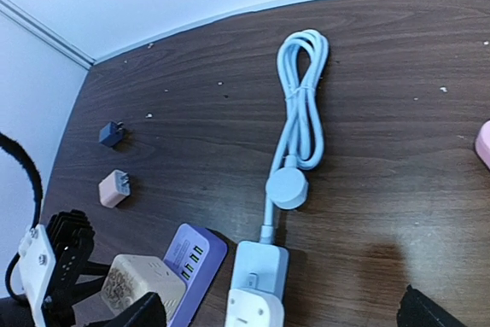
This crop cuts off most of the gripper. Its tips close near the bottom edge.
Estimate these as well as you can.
The gripper's remaining advance to be level with the white plug located at (254,317) is 7cm.
Laterally, the white plug located at (254,317) lies away from the gripper tips by 2cm left.
According to the wrist camera, the white plug located at (254,317) sits relative to the claw's center line at 11cm down.
